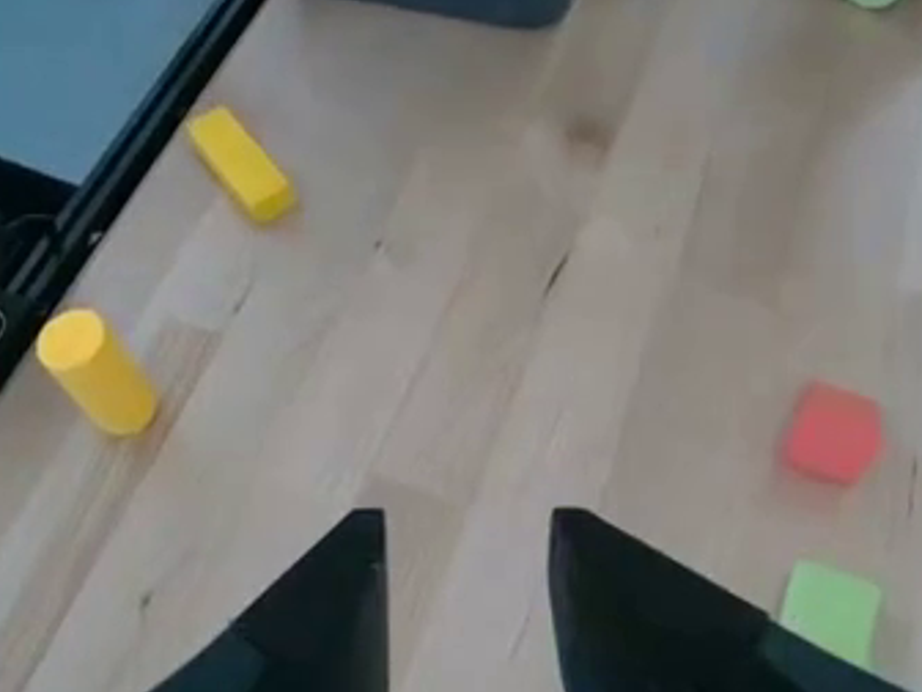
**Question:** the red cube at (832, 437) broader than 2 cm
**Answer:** Yes.

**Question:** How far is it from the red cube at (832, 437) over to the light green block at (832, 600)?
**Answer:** 6.4 cm.

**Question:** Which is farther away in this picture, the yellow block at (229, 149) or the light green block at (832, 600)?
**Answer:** The yellow block.

